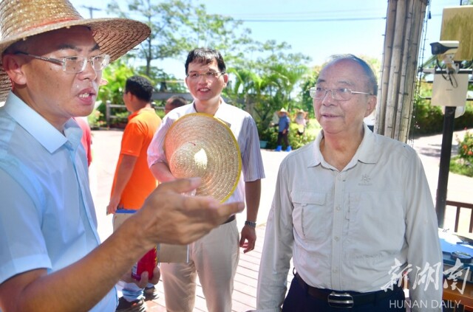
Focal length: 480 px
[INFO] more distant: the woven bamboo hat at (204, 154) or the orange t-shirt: the orange t-shirt
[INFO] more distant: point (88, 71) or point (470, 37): point (470, 37)
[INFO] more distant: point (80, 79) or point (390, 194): point (390, 194)
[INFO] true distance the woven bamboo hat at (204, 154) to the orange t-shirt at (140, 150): 1.01 meters
